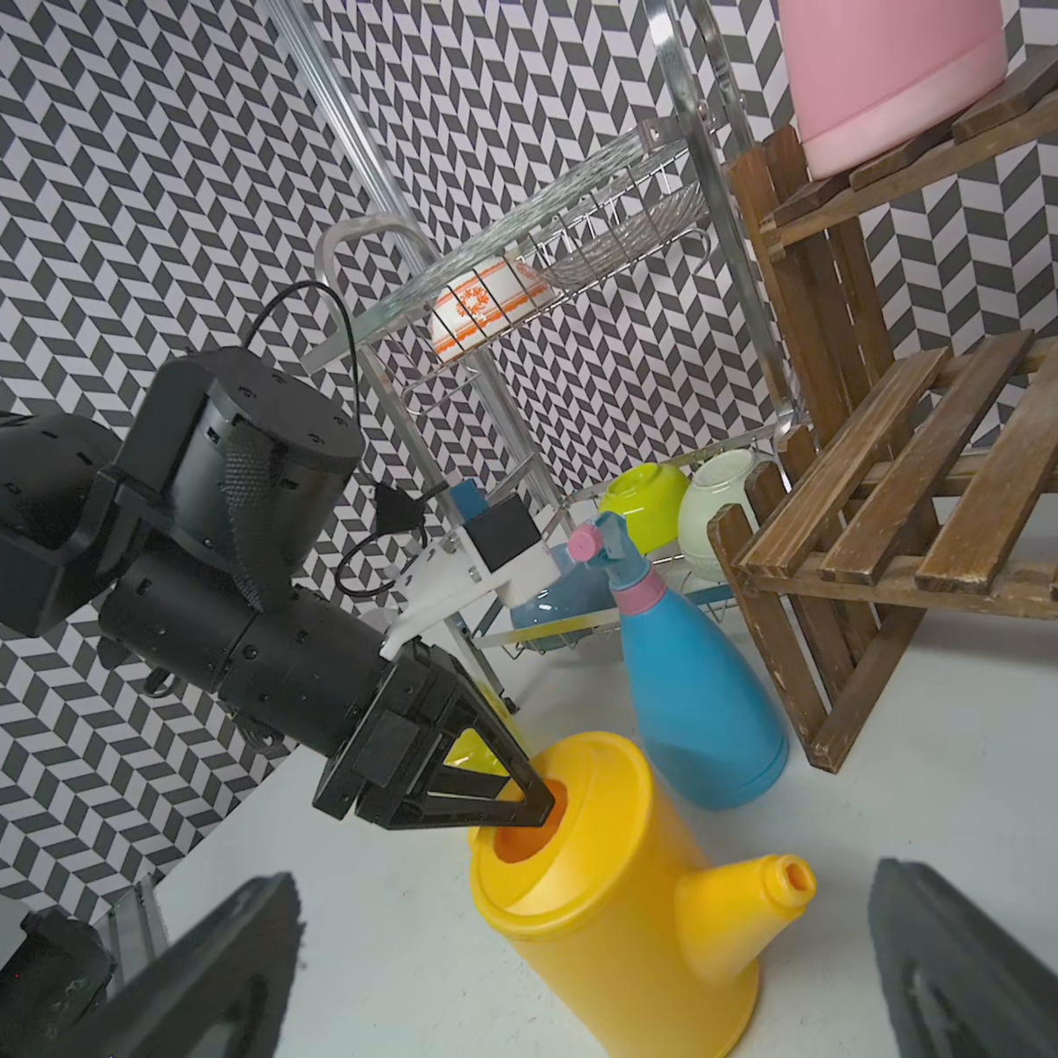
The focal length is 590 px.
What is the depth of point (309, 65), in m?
0.75
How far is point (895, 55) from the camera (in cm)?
23.7
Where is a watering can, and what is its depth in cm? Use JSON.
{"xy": [642, 927], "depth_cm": 22.9}
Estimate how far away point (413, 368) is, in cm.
91.7
